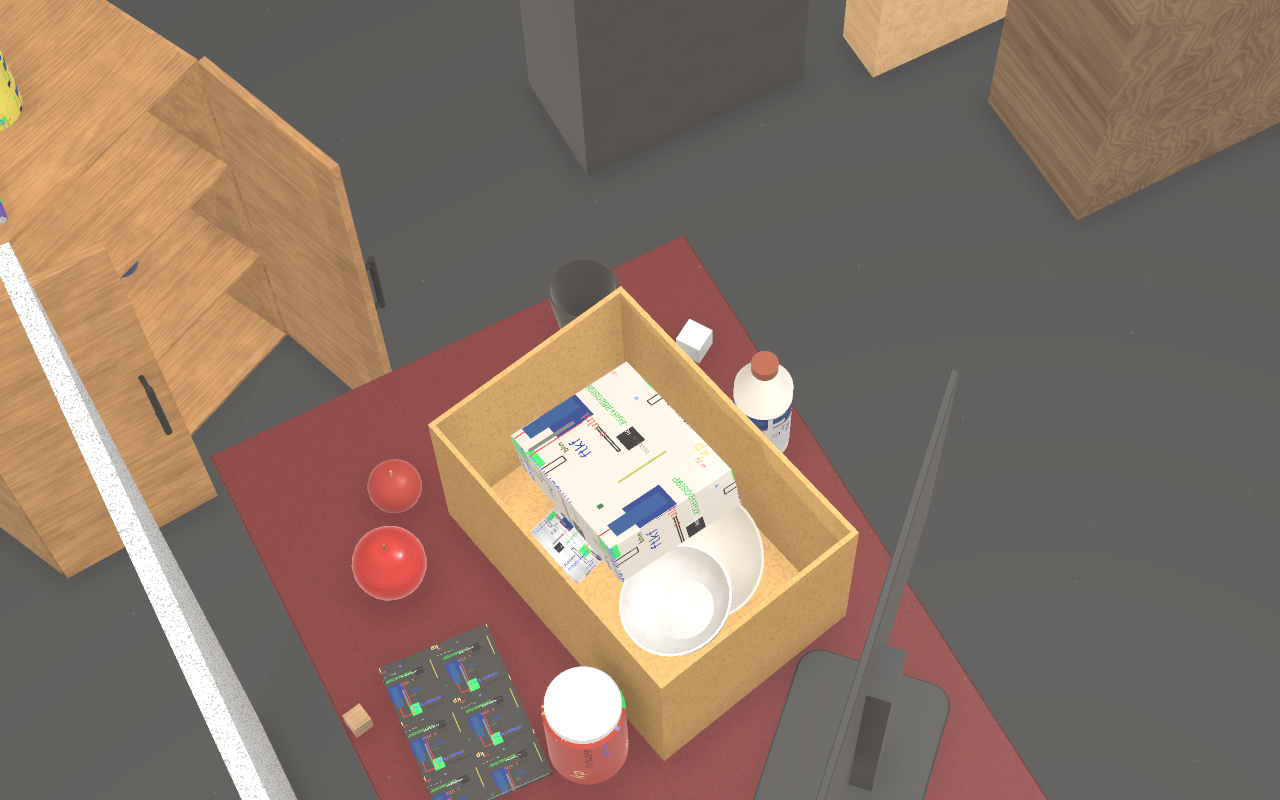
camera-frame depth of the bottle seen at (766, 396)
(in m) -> 2.37
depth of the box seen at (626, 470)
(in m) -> 2.25
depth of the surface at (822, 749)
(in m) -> 2.31
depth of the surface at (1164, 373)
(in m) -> 3.44
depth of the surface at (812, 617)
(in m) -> 2.31
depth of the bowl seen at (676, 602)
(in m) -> 2.31
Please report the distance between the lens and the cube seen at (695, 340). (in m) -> 2.53
